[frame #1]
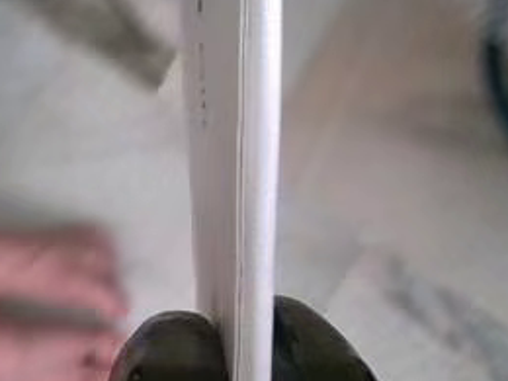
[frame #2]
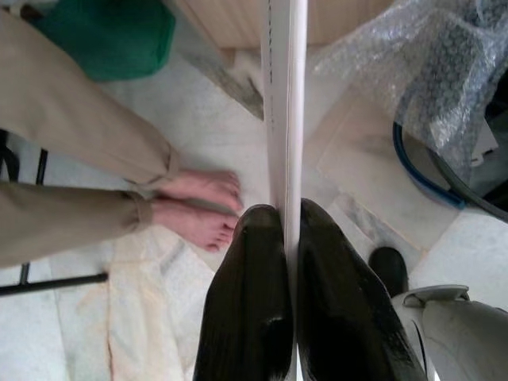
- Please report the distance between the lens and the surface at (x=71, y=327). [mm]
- The camera's distance to the surface at (x=71, y=327) comes out to 805 millimeters.
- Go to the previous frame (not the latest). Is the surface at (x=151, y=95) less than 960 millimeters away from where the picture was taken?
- Yes
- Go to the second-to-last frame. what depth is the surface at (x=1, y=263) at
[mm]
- The range from the camera to the surface at (x=1, y=263) is 650 millimeters.
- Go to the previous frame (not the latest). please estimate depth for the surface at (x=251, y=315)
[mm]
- The photo places the surface at (x=251, y=315) at a depth of 72 millimeters.
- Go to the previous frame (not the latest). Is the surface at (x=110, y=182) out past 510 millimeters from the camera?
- Yes
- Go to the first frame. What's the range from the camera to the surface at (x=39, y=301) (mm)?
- The surface at (x=39, y=301) is at a depth of 670 millimeters.
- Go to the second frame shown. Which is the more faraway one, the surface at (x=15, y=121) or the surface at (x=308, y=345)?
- Comparing the surface at (x=15, y=121) with the surface at (x=308, y=345), the object at greater depth is the surface at (x=15, y=121).
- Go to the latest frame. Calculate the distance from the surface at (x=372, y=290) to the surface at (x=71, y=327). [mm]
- The 3D distance between the surface at (x=372, y=290) and the surface at (x=71, y=327) comes to 945 millimeters.
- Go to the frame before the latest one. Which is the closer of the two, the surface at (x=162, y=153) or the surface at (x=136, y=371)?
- From the camera's viewpoint, the closer of the surface at (x=162, y=153) and the surface at (x=136, y=371) is the surface at (x=136, y=371).
